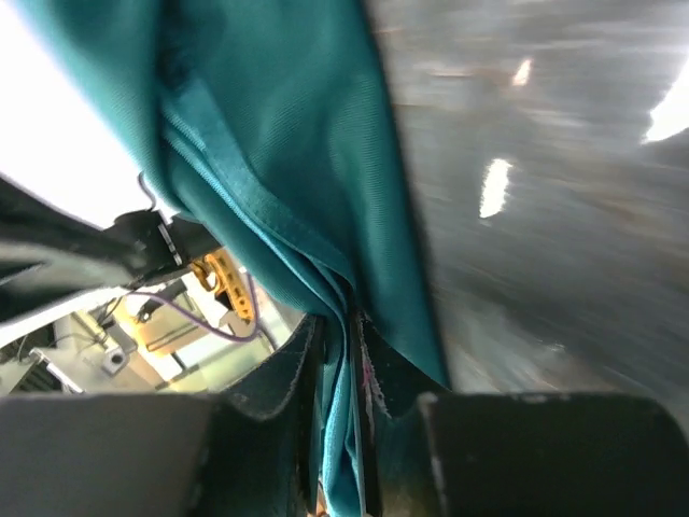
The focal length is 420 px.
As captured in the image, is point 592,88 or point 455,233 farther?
point 455,233

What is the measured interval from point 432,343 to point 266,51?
4.11 inches

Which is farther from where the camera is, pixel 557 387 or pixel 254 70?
pixel 254 70

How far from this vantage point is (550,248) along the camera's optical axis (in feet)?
0.266

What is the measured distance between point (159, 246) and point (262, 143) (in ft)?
1.454

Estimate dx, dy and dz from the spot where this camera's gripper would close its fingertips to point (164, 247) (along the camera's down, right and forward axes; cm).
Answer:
(-3.6, -22.0, 37.4)

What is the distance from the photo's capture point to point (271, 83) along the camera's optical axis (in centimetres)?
12.1

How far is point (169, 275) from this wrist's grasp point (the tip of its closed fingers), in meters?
0.428

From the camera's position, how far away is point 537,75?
2.62 inches

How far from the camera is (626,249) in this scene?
6.7 centimetres

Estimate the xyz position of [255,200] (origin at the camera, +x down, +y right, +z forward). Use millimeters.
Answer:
(-18, -26, 126)

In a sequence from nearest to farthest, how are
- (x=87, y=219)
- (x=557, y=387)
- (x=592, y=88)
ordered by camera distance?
1. (x=592, y=88)
2. (x=557, y=387)
3. (x=87, y=219)

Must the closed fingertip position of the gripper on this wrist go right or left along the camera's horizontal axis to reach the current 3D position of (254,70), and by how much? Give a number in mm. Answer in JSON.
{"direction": "left", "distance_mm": 24}

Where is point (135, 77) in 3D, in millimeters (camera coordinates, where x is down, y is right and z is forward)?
(-53, -61, 122)

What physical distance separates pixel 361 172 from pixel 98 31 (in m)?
0.084

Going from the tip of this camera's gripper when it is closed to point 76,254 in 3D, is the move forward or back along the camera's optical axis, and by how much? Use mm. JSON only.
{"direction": "forward", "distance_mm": 53}

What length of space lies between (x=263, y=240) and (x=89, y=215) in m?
0.796

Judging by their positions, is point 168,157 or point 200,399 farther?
point 168,157

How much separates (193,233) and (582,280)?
519 millimetres

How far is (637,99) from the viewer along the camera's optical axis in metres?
0.055

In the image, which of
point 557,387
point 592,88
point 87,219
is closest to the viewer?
point 592,88

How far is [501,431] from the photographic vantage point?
0.032 m

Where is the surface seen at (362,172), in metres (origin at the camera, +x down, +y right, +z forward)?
(-0.025, 0.006, 0.120)

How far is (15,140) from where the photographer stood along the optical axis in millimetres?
650

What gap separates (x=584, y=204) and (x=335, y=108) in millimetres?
71

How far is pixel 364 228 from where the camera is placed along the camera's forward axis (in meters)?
0.126

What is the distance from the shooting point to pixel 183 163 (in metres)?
0.132
